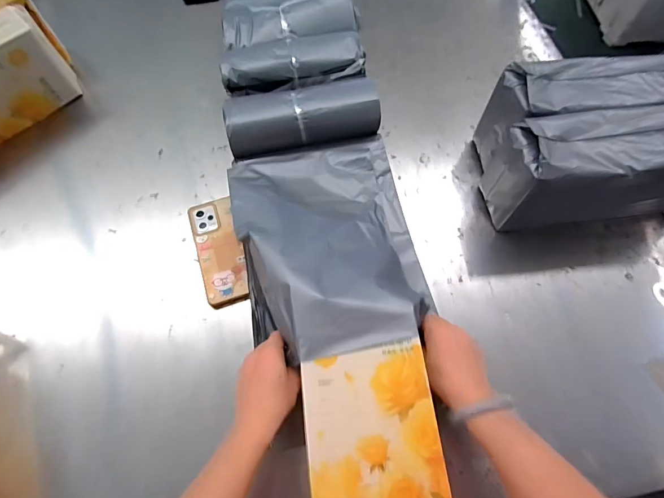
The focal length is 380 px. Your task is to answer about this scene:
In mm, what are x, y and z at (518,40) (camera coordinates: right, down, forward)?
(342, -381, 706)

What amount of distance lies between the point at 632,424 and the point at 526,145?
351mm

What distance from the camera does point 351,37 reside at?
25.02 inches

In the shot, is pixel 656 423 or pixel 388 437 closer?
pixel 388 437

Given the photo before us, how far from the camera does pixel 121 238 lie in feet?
1.855

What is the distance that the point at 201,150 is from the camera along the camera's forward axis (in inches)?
25.03

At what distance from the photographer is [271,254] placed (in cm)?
44.1

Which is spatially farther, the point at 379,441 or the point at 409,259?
the point at 409,259

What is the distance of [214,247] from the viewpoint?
0.544 m

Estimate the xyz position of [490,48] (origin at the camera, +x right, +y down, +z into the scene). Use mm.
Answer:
(287, -362, 697)

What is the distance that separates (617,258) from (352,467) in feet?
1.535

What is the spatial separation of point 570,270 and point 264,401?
0.446 meters

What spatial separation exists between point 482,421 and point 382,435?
98mm

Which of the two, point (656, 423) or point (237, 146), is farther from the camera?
point (237, 146)

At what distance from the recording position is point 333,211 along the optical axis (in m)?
0.532

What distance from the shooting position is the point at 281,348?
42.5 cm

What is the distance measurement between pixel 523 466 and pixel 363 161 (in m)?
0.441

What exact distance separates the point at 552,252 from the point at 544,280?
0.045 meters

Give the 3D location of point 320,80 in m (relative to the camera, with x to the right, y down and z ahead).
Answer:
(-0.019, -0.270, 0.613)

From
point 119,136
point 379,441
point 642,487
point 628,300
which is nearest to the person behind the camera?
point 379,441

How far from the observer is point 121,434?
442 millimetres

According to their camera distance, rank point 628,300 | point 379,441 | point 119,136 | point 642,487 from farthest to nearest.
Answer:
point 119,136
point 628,300
point 642,487
point 379,441

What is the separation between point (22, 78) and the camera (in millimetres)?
616
